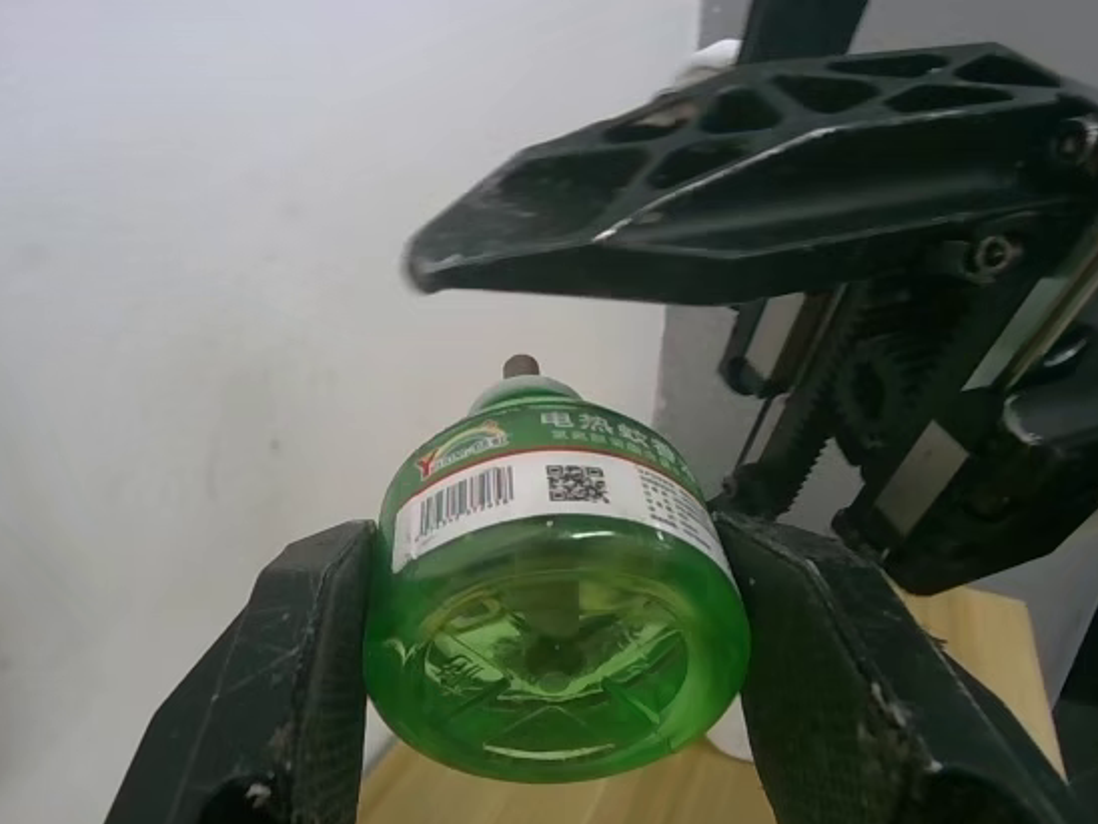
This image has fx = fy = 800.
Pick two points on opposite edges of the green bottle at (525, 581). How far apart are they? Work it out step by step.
Real size ≈ 4.7 cm
Opposite edges: (405, 462), (686, 742)
Size in the image = sqrt((686 - 405)^2 + (742 - 462)^2) = 397 px
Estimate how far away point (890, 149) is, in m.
0.10
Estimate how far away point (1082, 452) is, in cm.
9.7
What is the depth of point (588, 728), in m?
0.09
